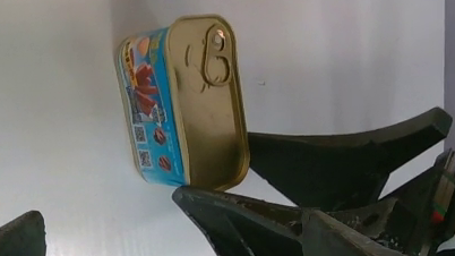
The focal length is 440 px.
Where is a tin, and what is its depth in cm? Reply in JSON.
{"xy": [177, 69], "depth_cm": 23.6}
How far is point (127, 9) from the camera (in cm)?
26.8
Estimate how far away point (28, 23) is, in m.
0.227
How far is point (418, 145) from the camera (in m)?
0.220
